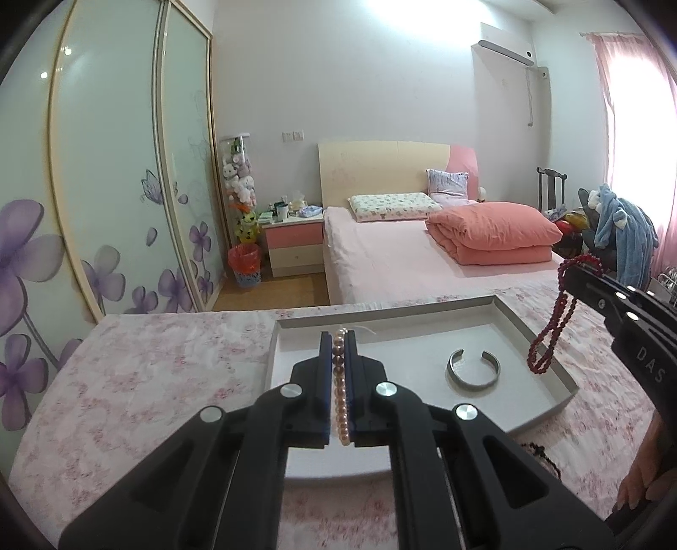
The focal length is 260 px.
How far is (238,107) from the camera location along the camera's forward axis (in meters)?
1.713

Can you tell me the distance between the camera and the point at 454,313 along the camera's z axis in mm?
344

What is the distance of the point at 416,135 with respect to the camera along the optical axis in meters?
1.975

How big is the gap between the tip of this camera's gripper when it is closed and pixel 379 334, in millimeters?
214

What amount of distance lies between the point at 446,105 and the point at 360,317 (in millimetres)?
2416

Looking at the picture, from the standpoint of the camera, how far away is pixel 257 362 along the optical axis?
0.990ft

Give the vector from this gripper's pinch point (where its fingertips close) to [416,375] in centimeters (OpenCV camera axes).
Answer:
(9.0, 7.8, 14.1)

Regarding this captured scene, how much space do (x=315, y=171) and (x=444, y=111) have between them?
132.9cm

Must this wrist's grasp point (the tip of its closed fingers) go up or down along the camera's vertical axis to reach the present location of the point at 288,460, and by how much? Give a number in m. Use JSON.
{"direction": "down", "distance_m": 0.130}

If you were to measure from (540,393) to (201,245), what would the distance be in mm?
1897

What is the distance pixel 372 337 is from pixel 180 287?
55.26 inches

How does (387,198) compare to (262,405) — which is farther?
(387,198)

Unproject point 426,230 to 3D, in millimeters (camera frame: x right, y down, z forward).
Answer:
(570, -289, 1583)

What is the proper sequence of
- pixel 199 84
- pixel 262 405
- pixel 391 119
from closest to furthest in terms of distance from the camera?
pixel 262 405
pixel 199 84
pixel 391 119

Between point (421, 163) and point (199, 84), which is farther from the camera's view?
point (421, 163)

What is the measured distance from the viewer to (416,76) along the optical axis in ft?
5.637

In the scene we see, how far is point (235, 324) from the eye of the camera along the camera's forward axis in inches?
14.64

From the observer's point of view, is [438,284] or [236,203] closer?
[438,284]

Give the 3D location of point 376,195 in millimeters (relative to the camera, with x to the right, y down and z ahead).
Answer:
(316, -648, 2019)

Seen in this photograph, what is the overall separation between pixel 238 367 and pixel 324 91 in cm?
218.1

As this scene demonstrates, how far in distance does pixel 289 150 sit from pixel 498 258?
1738 millimetres

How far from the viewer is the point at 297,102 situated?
1766 millimetres

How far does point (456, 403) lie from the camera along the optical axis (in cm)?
22.8

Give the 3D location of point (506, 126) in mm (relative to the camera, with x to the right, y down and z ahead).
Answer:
(1756, -1555, 1942)

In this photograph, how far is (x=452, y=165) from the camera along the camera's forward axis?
2.037 meters

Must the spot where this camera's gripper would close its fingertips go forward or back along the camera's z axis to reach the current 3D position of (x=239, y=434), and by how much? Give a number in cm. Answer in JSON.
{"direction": "back", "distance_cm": 7.1}

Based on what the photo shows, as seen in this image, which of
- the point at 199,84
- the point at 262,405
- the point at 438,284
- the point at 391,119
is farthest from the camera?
the point at 391,119
